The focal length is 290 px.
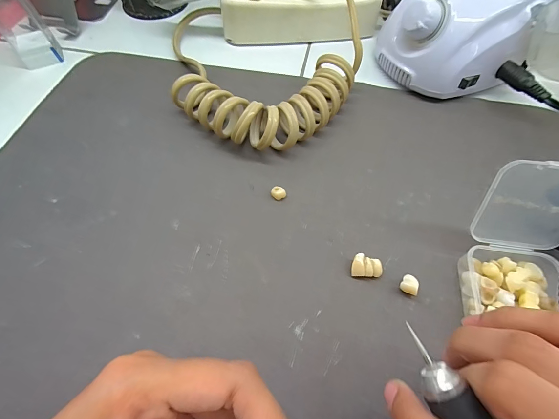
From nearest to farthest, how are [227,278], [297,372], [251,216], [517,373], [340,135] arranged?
[517,373] < [297,372] < [227,278] < [251,216] < [340,135]

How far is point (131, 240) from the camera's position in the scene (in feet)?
0.673

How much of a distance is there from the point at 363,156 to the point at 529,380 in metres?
0.177

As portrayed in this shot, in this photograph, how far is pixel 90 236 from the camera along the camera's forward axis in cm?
20.5

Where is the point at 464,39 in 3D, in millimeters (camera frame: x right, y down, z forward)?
(150, -138, 237)

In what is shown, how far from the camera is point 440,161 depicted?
239 millimetres

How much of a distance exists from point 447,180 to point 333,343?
0.509ft

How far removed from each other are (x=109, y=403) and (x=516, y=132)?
13.06 inches

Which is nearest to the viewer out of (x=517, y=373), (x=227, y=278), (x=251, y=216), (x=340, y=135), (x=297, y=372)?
(x=517, y=373)

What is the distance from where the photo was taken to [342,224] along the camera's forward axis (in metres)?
0.208

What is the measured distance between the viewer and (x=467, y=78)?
256 millimetres

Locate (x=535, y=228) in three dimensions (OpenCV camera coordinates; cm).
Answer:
(15.8, 1.2, 18.0)

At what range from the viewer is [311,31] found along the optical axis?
0.311 metres

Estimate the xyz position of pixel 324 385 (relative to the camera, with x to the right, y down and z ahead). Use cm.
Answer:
(2.5, 9.7, 16.2)

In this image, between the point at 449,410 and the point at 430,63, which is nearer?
the point at 449,410

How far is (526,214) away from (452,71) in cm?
14.2

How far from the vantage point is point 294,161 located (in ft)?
0.781

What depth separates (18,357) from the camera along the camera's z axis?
169mm

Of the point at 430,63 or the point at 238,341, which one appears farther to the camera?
the point at 430,63

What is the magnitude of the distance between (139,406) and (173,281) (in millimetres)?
97

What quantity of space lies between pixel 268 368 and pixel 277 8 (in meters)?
0.309

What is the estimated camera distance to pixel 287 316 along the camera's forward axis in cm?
18.0
